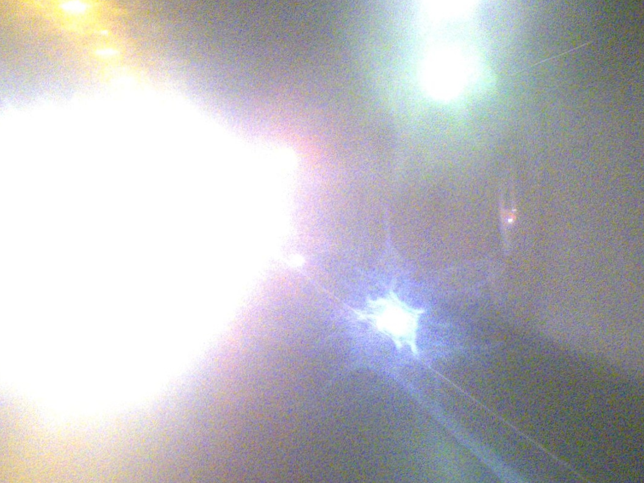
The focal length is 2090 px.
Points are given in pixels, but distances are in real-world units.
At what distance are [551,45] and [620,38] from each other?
4.04 metres

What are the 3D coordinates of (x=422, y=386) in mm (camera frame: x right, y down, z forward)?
(837, 1206, 17494)

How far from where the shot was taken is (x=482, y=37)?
25.8 m

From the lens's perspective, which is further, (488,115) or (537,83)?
(488,115)

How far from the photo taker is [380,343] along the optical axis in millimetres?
22591

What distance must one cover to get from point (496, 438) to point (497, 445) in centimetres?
60

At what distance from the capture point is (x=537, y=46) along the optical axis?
872 inches

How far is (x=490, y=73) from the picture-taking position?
26.4 meters

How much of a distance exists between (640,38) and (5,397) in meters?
5.91

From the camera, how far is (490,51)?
84.5 ft

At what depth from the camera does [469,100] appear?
26500 mm

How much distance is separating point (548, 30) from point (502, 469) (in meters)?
9.63

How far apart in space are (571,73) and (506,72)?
14.8 feet

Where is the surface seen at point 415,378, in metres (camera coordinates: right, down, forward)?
(0.81, 1.18, 18.20)

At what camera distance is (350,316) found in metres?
27.4

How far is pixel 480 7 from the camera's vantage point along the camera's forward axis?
77.3 feet

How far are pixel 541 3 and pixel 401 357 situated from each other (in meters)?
3.94

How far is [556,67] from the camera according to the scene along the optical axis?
2117 centimetres

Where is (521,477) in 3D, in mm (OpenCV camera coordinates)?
(1115, 1314, 11771)
